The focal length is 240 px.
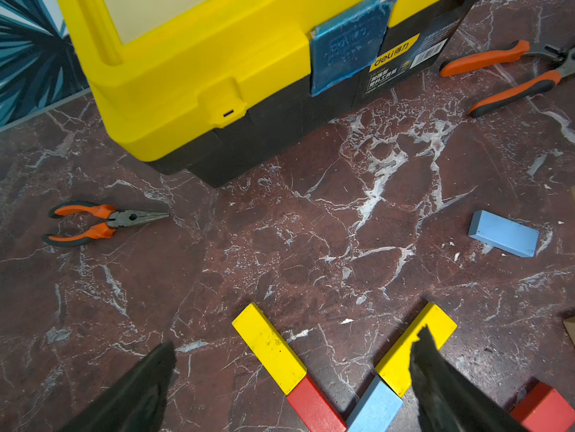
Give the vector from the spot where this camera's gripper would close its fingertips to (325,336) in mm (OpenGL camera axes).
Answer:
(41, -76, -175)

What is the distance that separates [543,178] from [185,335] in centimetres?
45.6

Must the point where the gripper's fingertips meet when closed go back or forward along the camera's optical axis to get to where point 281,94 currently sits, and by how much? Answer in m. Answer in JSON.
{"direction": "forward", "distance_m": 0.093}

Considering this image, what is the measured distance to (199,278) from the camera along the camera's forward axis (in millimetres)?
294

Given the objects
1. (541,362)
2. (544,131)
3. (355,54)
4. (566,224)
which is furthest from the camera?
(544,131)

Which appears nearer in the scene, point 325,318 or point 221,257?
point 325,318

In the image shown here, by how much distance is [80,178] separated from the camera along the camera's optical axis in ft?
1.093

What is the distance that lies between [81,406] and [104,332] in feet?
0.251

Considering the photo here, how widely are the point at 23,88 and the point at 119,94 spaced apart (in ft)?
1.184

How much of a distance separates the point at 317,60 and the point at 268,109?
0.049 meters

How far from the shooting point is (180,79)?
5.86 inches

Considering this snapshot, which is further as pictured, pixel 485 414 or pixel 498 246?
pixel 498 246

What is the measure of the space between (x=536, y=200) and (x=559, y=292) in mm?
97

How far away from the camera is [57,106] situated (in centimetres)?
36.0

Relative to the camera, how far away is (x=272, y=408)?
262 mm

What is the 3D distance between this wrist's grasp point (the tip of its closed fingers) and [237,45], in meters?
0.161

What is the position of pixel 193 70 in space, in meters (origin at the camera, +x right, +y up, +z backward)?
(-0.058, 0.083, -0.148)

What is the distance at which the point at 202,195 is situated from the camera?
0.313 metres

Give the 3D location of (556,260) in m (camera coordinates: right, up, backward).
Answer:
(0.299, -0.046, -0.263)

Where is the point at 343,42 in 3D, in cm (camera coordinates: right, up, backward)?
(4.0, 11.7, -17.3)

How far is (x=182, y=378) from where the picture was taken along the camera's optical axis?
0.275m

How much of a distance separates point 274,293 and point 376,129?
0.757 ft

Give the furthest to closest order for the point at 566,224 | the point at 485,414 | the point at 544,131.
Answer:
the point at 544,131 > the point at 566,224 > the point at 485,414

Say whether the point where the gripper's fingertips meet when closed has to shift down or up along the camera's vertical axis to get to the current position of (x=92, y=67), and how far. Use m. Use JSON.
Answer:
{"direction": "up", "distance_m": 0.130}

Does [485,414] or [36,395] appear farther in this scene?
[36,395]

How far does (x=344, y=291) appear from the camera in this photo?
27.7 cm

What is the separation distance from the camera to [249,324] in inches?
10.45
